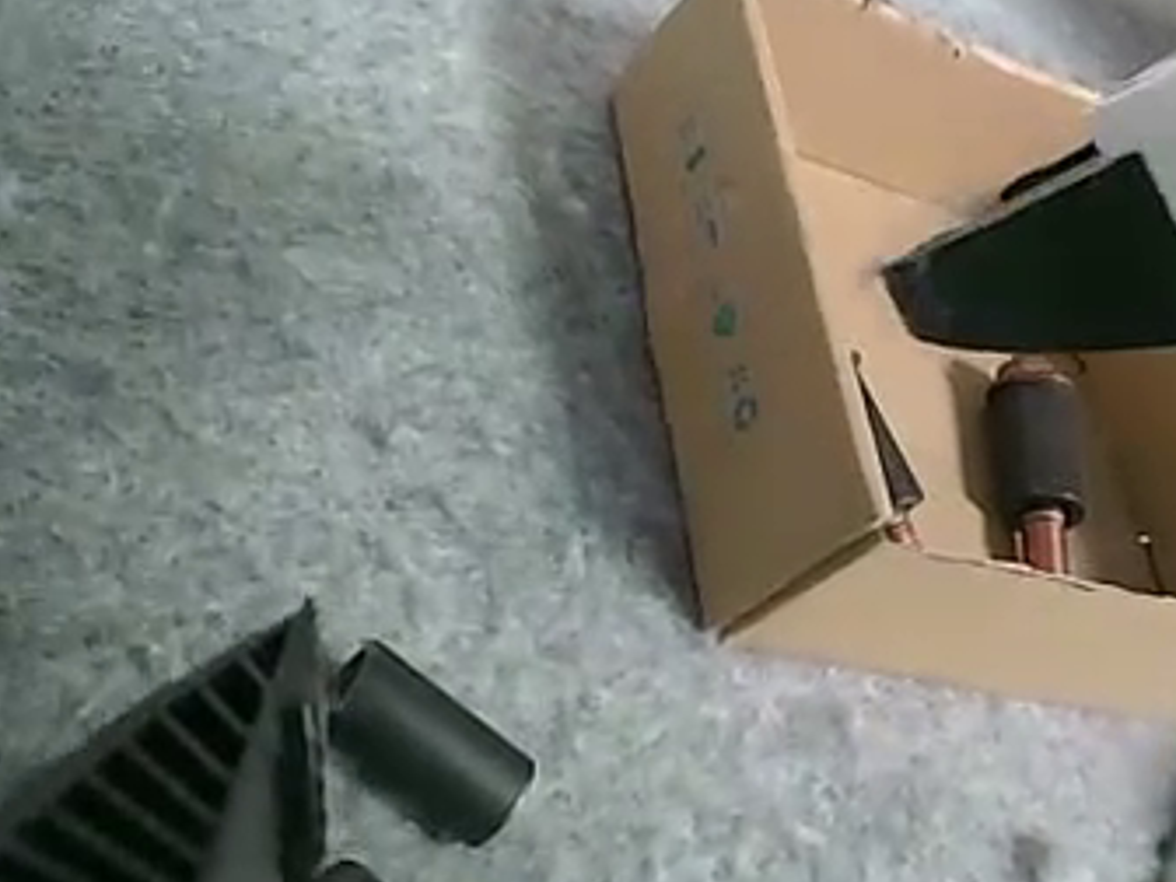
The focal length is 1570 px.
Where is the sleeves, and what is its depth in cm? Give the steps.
Location: (432, 743)
Edges: (386, 795), (456, 703)
Size in pixels = sqrt((456 - 386)**2 + (795 - 703)**2) = 116 px
Actual size ~ 1.9 cm
Distance from the camera = focal length * actual size / size in pixels = 1570 * 1.9 / 116 = 25.7 cm
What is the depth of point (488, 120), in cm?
36.7
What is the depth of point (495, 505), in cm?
30.6
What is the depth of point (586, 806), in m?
0.28
